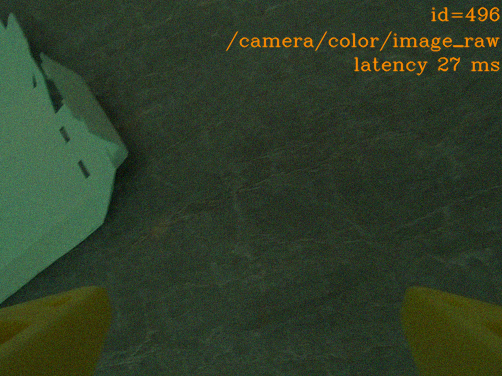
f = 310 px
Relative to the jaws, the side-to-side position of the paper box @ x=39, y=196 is 0.187 m left.
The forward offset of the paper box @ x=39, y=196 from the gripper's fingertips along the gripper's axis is 0.165 m.
